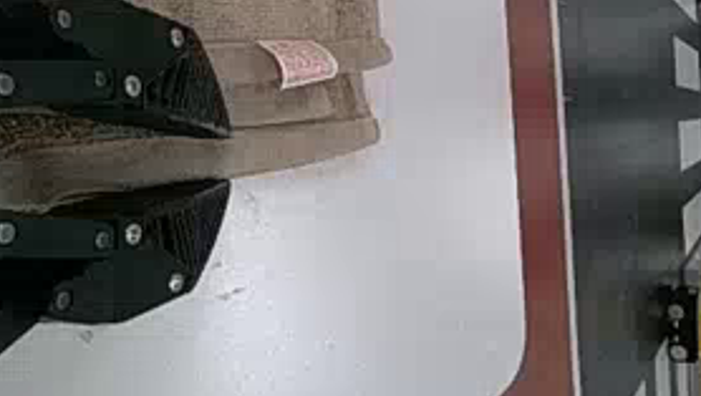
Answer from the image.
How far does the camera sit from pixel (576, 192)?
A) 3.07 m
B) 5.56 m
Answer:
A
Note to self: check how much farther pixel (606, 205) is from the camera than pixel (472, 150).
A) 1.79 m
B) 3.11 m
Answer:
B
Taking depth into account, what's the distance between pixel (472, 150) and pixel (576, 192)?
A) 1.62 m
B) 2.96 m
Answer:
B
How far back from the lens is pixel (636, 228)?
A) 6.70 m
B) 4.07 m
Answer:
B
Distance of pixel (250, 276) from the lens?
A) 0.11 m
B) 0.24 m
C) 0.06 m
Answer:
B
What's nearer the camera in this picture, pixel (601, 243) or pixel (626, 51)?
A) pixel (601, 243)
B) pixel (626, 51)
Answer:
A
